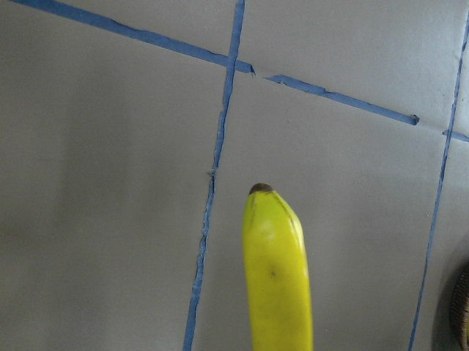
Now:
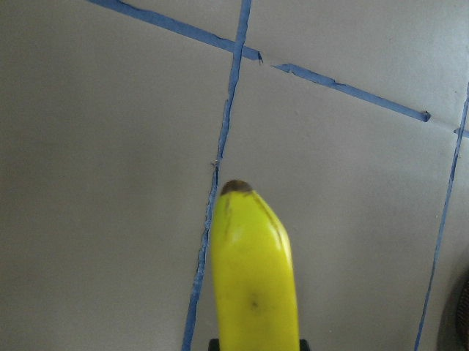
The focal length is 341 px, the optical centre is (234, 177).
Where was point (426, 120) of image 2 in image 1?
[414, 123]
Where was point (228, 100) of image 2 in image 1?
[222, 112]
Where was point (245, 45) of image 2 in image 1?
[238, 59]
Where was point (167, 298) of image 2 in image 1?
[168, 303]
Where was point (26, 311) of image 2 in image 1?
[35, 318]
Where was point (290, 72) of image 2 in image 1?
[282, 82]
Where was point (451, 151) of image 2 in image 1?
[440, 152]
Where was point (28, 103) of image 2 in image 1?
[33, 122]
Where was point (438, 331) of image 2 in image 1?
[432, 327]
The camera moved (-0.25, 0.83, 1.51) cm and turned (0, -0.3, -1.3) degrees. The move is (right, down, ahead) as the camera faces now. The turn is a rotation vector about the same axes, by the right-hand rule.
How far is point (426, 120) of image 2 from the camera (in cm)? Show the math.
Match in image 1: (414, 123)
Lens distortion: small
Without the rotation = (414, 123) rotated by (0, 0.3, 1.3) degrees = (417, 127)
Parallax in x = 417 - 426 = -9 px, too small to triangulate
Estimated depth ~ 46.7 cm
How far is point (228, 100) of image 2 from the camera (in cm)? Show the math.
Match in image 1: (222, 112)
Lens distortion: small
Without the rotation = (222, 112) rotated by (0, 0.3, 1.3) degrees = (225, 112)
Parallax in y = 112 - 100 = 12 px
Pixels from centre = 112 - 177 = -65 px
Depth = (focal length * move down - pixels from centre * move ahead) / parallax = (341 * 0.83 - (-65) * 1.51) / 12 = (283.03 - (-98.15)) / 12 = 381.18 / 12 = 31.8 cm
